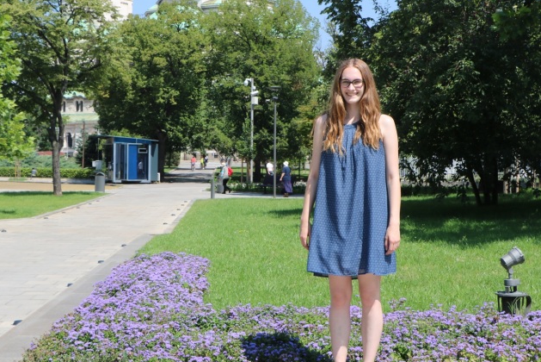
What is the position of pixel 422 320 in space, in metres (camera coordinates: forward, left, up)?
(6.53, -1.22, -1.11)

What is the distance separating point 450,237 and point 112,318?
31.7ft

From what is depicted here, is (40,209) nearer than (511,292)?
No

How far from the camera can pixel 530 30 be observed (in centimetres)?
1839

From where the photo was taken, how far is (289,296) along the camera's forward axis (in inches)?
340

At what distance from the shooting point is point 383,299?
849cm

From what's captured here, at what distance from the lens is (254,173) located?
2193 inches

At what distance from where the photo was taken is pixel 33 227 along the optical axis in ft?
65.3

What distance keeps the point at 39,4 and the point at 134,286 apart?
3027cm

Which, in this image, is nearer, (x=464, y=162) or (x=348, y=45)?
(x=464, y=162)

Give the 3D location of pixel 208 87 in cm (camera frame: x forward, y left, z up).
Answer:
(6230, 481, 725)

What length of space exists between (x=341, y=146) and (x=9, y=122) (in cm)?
2018

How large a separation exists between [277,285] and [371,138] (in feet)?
15.7

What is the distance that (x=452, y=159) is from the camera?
20.1m

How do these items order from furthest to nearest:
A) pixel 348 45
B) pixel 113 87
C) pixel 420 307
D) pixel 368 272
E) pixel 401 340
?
pixel 113 87
pixel 348 45
pixel 420 307
pixel 401 340
pixel 368 272

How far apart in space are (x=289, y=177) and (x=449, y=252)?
81.7ft

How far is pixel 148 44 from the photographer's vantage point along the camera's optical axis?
58450 millimetres

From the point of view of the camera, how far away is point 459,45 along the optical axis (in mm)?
18403

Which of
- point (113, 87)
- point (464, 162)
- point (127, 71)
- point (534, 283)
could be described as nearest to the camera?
point (534, 283)

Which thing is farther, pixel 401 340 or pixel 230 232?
pixel 230 232

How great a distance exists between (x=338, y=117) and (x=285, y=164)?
111 ft

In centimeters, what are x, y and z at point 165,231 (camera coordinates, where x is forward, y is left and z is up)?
(1856, 241, -115)

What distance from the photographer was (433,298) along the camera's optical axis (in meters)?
8.36
